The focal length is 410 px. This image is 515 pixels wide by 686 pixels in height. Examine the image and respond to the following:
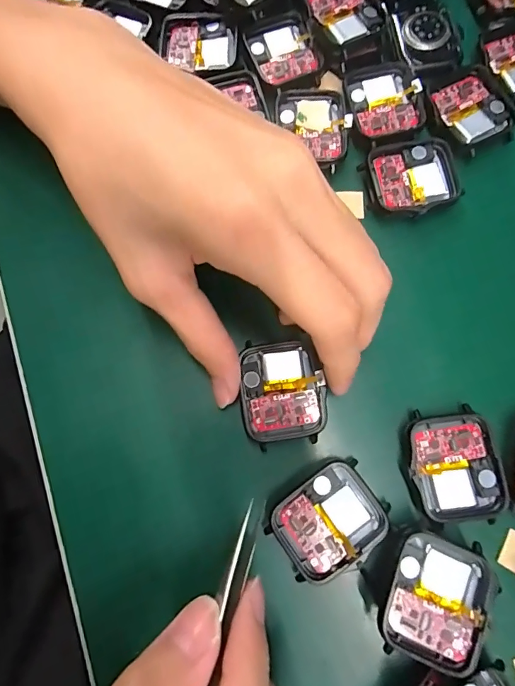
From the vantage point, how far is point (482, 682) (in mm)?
161

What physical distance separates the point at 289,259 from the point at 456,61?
7.26 inches

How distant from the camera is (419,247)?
206 mm

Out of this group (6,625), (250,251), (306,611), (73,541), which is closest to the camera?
(250,251)

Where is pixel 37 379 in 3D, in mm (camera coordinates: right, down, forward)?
(-110, 18, 207)

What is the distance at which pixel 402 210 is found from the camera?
0.198 meters

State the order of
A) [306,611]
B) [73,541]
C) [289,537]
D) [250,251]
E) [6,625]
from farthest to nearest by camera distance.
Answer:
[6,625]
[306,611]
[73,541]
[289,537]
[250,251]

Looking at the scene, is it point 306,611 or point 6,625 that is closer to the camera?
point 306,611

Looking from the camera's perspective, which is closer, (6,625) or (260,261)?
(260,261)

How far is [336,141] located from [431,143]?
0.048 metres

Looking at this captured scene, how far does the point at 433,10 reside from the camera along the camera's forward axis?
0.706 ft

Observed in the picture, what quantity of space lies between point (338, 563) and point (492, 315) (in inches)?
5.49

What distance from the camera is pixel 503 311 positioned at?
0.673 feet

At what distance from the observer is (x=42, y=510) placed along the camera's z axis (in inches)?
14.43

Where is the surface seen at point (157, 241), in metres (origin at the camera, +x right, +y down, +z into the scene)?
(-0.035, -0.036, 0.141)

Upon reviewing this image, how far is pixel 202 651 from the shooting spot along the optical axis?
132mm

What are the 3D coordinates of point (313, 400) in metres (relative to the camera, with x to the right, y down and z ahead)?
(0.025, 0.026, 0.185)

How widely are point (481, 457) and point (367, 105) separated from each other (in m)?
0.183

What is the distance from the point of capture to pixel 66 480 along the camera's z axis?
202 mm

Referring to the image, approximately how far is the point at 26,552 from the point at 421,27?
46.8 cm

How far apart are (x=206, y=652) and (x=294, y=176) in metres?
0.150

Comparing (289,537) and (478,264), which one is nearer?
(289,537)

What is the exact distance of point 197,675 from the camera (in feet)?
0.417
